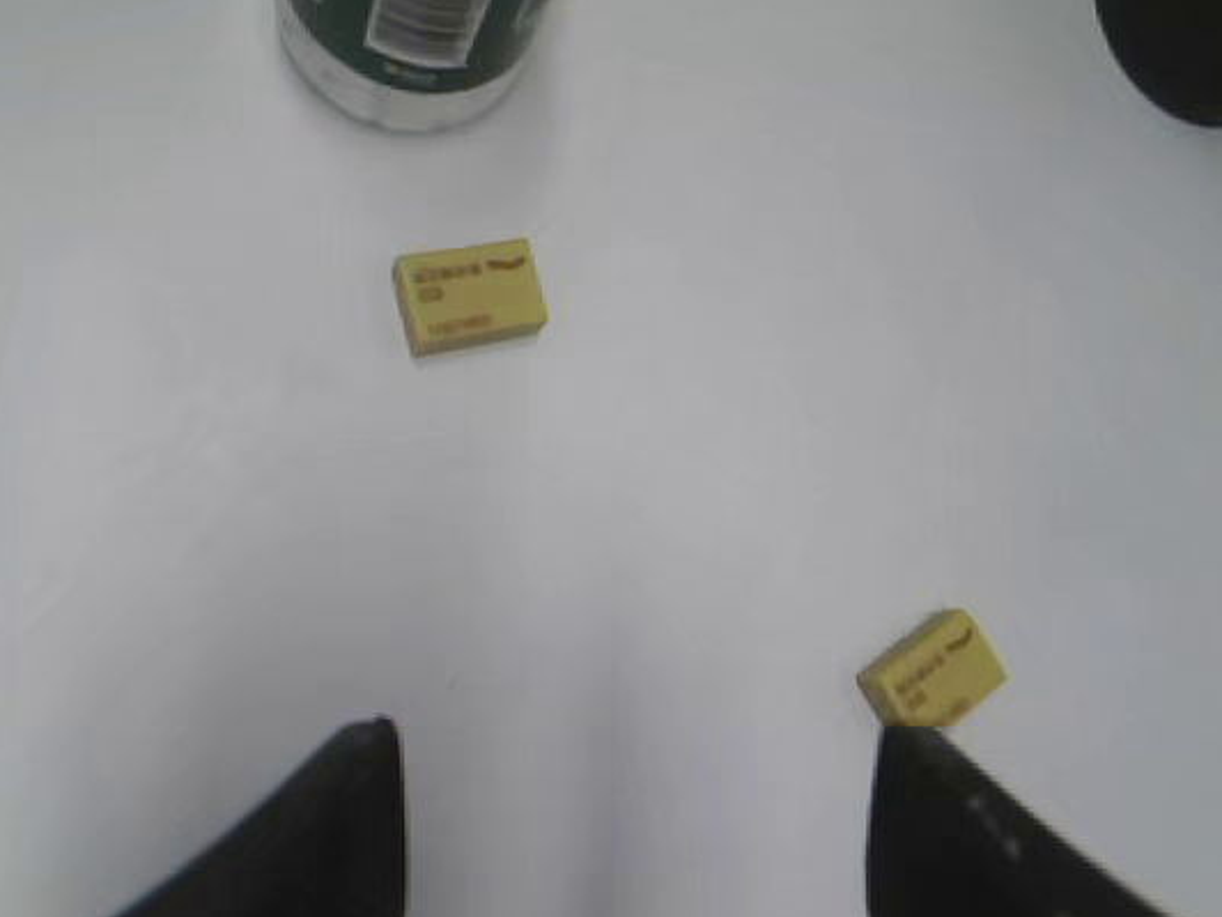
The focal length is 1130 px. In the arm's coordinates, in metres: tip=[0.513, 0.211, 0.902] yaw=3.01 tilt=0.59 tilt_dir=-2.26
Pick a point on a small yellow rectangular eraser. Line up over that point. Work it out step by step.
Small yellow rectangular eraser: pixel (469, 295)
Going straight down, the gripper lands at: (419, 724)
Gap right in the picture: about 0.008 m
Gap up in the picture: about 0.094 m
Picture right, in the arm's axes = (cos(yaw), sin(yaw)) = (cos(3.01), sin(3.01)) = (-0.991, 0.131)
Picture up, in the arm's axes = (-sin(yaw), cos(yaw)) = (-0.131, -0.991)
Move = gap right * picture right + gap up * picture up = 0.008 * (-0.991, 0.131) + 0.094 * (-0.131, -0.991) = (-0.020, -0.092) m
Goal = tip + move = (0.513, 0.211) + (-0.020, -0.092) = (0.493, 0.119) m
Distance to move = sqrt((-0.020)^2 + (-0.092)^2) = 0.094 m
Lined up to begin with (within 0.02 m)? 0.094 >= 0.02, so no
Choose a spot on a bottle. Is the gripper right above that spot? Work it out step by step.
Bottle: pixel (414, 60)
Going straight down, the gripper lands at: (419, 724)
Gap right in the picture: about -0.010 m
Gap up in the picture: about 0.132 m
Picture right, in the arm's axes = (cos(yaw), sin(yaw)) = (cos(3.01), sin(3.01)) = (-0.991, 0.131)
Picture up, in the arm's axes = (-sin(yaw), cos(yaw)) = (-0.131, -0.991)
Move = gap right * picture right + gap up * picture up = -0.010 * (-0.991, 0.131) + 0.132 * (-0.131, -0.991) = (-0.007, -0.132) m
Goal = tip + move = (0.513, 0.211) + (-0.007, -0.132) = (0.506, 0.079) m
Distance to move = sqrt((-0.007)^2 + (-0.132)^2) = 0.132 m
Lined up (within 0.02 m)? 0.132 >= 0.02, so no
